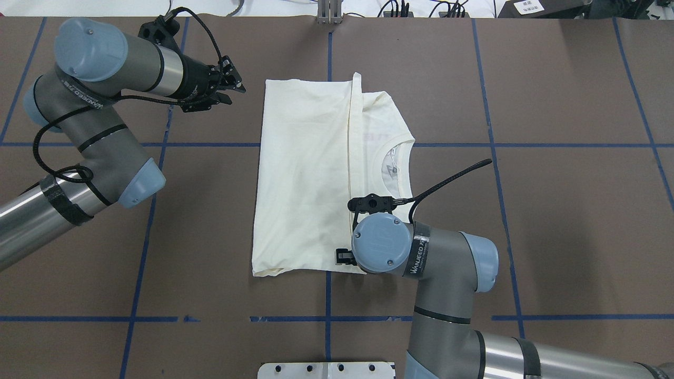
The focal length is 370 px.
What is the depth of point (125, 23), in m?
1.03
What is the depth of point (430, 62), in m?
0.99
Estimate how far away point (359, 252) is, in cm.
47.7
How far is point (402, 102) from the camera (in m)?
0.94
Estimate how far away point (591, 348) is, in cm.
74.1
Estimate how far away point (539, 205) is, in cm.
85.4
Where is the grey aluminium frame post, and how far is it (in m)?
(329, 11), 0.991 m
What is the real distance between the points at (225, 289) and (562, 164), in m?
0.83
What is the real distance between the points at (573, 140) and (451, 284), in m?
0.66
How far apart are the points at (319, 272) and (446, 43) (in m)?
0.71
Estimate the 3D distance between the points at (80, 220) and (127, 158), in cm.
11.0
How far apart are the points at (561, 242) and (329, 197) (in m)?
0.53
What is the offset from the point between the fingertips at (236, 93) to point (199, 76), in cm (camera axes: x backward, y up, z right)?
15.5, -1.1, -1.8
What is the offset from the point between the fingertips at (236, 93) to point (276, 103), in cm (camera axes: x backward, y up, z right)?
-16.0, 1.6, 5.6
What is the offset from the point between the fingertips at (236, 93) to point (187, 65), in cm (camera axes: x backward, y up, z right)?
17.1, 0.2, -3.0
